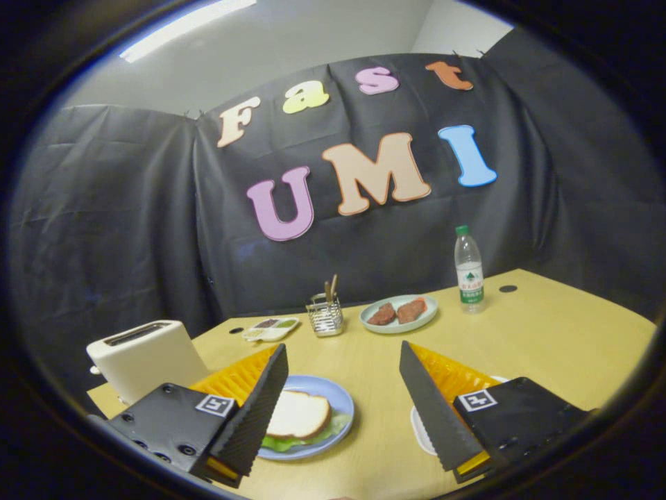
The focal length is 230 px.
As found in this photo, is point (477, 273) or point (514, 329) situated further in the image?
point (477, 273)

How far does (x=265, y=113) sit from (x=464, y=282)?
4.133ft

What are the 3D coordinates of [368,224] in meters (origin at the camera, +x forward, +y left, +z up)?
(0.867, -0.137, 0.113)

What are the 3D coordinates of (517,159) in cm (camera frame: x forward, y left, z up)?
(62.8, -74.9, 44.5)

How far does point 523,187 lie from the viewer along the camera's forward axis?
639mm

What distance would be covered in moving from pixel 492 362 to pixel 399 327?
239 mm

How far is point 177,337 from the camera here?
1.038 feet

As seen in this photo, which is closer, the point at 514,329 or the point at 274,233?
the point at 514,329

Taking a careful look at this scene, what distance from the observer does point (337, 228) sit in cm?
90.0

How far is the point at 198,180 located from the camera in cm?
106.1

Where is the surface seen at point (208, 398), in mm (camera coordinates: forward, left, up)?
(62, 53, -68)

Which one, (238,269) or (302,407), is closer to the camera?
(302,407)

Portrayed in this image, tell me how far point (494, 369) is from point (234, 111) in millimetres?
1668

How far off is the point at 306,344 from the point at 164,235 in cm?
86.5

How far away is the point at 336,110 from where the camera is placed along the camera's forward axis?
2.870ft

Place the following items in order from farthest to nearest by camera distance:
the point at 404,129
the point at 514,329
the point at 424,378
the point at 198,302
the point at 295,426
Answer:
the point at 198,302, the point at 404,129, the point at 514,329, the point at 295,426, the point at 424,378

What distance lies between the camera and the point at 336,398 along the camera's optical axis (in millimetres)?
267

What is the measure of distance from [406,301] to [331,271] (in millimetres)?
368

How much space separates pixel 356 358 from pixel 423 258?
546 millimetres

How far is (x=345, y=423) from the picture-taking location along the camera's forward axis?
0.205 metres

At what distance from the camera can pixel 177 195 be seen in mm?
957

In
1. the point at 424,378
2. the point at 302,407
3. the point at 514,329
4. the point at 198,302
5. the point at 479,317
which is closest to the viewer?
the point at 424,378

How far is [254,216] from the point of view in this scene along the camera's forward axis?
99.8 centimetres
